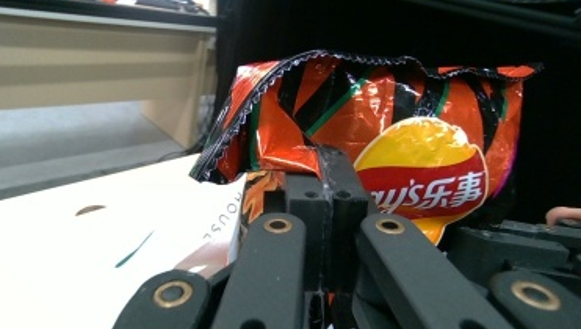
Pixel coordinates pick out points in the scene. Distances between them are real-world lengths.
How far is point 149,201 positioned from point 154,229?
0.06 metres

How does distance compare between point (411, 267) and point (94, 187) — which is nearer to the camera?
point (411, 267)

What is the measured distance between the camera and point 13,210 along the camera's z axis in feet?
1.33

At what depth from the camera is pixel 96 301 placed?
311 millimetres

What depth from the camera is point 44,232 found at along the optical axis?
14.43 inches

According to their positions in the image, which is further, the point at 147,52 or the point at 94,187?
the point at 147,52

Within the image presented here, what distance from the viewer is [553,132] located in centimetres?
91.9

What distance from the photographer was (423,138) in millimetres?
143

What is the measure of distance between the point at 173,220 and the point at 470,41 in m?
0.95

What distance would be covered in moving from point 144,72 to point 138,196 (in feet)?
4.35

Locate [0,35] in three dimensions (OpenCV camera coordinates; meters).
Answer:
(-1.005, -0.449, 1.130)

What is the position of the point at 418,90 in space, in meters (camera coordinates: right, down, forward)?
(0.055, -0.032, 0.149)

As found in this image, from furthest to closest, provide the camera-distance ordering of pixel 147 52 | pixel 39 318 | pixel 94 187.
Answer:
pixel 147 52 → pixel 94 187 → pixel 39 318

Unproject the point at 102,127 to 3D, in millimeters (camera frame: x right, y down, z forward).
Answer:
(-1125, -221, 1980)

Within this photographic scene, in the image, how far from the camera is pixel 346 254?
86mm

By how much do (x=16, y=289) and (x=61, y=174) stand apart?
4.779 ft

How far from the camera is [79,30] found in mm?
1305

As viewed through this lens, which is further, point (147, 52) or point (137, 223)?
point (147, 52)

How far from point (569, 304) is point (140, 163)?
1.89 m

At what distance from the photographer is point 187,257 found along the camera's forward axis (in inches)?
15.22

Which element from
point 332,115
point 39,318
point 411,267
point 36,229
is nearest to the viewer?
point 411,267

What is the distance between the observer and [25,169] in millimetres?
1479

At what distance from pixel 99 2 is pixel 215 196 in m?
0.86
